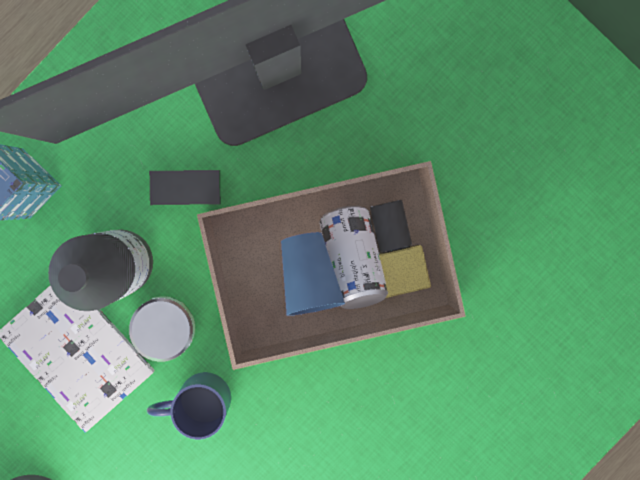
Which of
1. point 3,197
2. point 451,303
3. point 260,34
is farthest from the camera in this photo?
point 451,303

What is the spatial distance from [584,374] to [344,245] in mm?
391

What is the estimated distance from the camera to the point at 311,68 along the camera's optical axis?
146.8 cm

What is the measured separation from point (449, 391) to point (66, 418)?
1.723 feet

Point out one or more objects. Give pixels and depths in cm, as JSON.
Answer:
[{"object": "can", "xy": [354, 255], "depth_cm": 138.7}, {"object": "cup", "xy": [309, 275], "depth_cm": 134.3}]

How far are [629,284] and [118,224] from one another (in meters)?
0.702

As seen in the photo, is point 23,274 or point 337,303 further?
point 23,274

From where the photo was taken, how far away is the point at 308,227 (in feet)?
4.866

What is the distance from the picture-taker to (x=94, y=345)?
4.818ft

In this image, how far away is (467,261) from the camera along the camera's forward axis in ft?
4.890

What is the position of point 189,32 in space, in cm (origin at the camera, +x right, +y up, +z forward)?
(-12.0, 19.1, 100.7)

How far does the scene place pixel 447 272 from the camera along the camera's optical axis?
141.5 cm

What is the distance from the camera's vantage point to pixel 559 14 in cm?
148.0

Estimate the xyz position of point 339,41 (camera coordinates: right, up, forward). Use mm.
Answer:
(26, 267, 1468)

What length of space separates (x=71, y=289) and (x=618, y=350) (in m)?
0.757

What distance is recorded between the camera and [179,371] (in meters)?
1.491

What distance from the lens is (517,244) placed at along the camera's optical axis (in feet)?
4.890

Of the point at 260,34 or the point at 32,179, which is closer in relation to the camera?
the point at 260,34
